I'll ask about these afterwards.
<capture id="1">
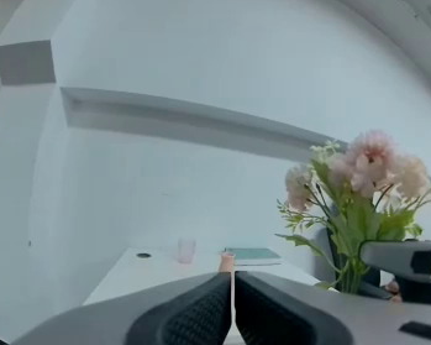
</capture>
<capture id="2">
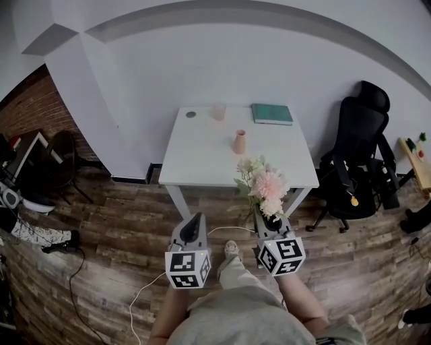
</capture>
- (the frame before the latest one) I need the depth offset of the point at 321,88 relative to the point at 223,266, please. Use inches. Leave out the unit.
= 18.9
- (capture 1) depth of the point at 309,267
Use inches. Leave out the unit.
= 40.9
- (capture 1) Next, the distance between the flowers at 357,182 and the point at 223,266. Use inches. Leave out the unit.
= 19.3
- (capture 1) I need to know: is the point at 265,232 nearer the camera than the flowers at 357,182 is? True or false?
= false
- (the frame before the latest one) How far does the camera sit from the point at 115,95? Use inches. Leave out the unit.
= 32.4
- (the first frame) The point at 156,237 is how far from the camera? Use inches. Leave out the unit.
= 35.2
